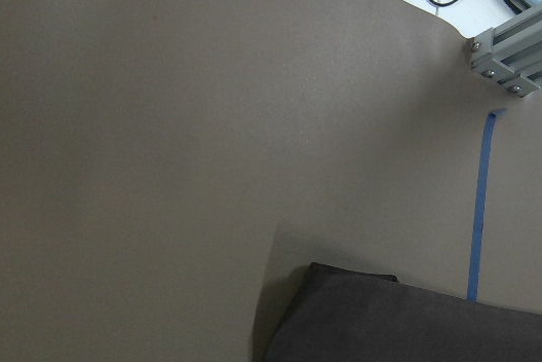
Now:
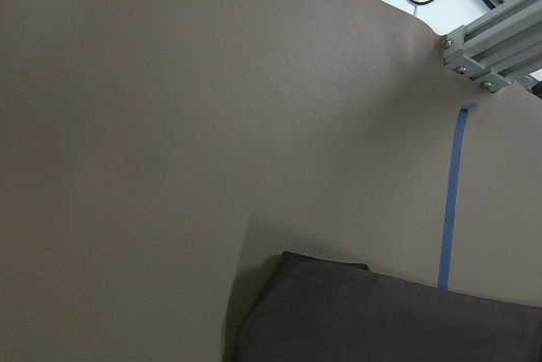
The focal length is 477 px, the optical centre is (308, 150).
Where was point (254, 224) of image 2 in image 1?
[280, 234]
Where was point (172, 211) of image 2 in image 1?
[198, 221]
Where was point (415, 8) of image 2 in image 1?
[436, 10]
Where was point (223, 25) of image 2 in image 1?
[248, 28]
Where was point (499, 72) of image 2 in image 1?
[528, 76]
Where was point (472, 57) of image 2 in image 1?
[501, 60]
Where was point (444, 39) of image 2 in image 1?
[472, 42]
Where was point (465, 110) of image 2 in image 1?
[493, 115]
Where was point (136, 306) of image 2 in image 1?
[161, 320]
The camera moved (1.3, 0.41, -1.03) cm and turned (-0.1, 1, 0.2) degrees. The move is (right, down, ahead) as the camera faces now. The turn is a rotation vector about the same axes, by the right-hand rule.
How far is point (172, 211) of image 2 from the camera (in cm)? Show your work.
Same point in image 1: (198, 221)
Lens distortion: small
Without the rotation = (198, 221) rotated by (0.1, -1, -0.2) degrees = (189, 221)
Parallax in x = 189 - 172 = 17 px
Pixels from centre = 189 - 308 = -119 px
Depth = (focal length × move right - pixels from centre × move ahead) / parallax = (477 × 1.3 - (-119) × (-1.03)) / 17 = (620.1 - 122.57) / 17 = 497.53 / 17 = 29.3 cm
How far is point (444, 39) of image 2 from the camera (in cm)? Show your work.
Same point in image 1: (472, 42)
Lens distortion: small
Without the rotation = (472, 42) rotated by (0.1, -1, -0.2) degrees = (462, 41)
Parallax in x = 462 - 444 = 18 px
Pixels from centre = 462 - 308 = 154 px
Depth = (focal length × move right - pixels from centre × move ahead) / parallax = (477 × 1.3 - 154 × (-1.03)) / 18 = (620.1 - (-158.62)) / 18 = 778.72 / 18 = 43.3 cm
